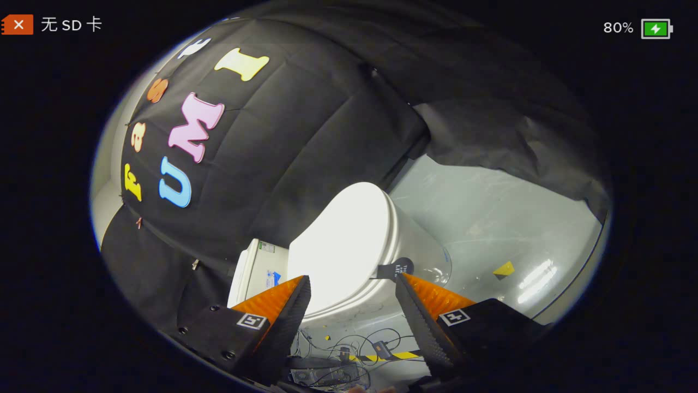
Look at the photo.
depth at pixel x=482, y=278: 0.43 meters
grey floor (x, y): x=491, y=218
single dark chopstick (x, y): Not in view
